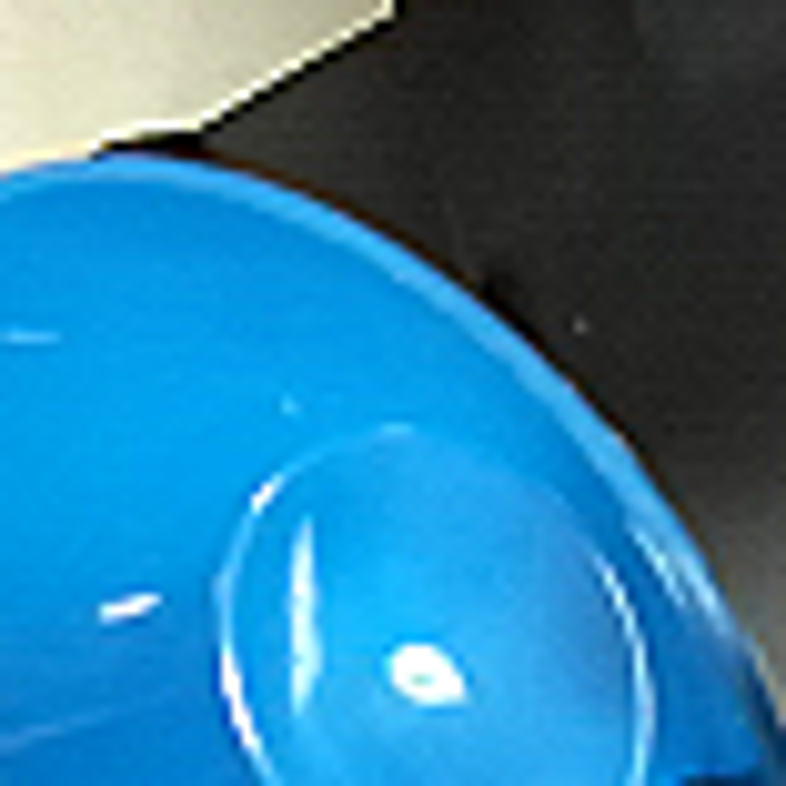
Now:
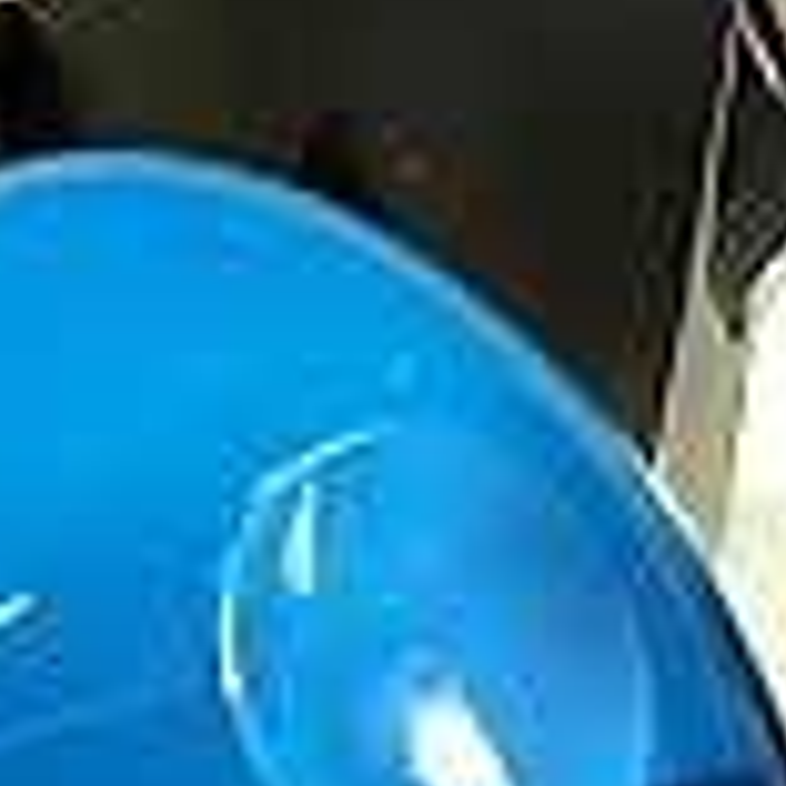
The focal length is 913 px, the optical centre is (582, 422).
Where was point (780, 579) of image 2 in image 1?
out of view
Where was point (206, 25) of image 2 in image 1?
[390, 173]
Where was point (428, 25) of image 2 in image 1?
[620, 193]
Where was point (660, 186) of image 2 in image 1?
out of view
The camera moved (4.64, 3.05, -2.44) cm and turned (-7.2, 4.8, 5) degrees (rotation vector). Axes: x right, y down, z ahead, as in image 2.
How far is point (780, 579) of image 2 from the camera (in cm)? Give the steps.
Match in image 1: out of view, so can't triangulate
Depth: about 77.6 cm
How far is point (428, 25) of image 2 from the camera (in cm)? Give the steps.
Match in image 1: (620, 193)
Lens distortion: small
Without the rotation = (620, 193) rotated by (7.2, -4.8, -5) degrees = (517, 67)
Disparity in x = 517 - 428 = 89 px
Pixels from centre = 517 - 582 = -65 px
Depth = (focal length * move right - pixels from centre * move ahead) / disparity = (913 * 4.64 - (-65) * (-2.44)) / 89 = (4236.32 - 158.6) / 89 = 4077.72 / 89 = 45.8 cm
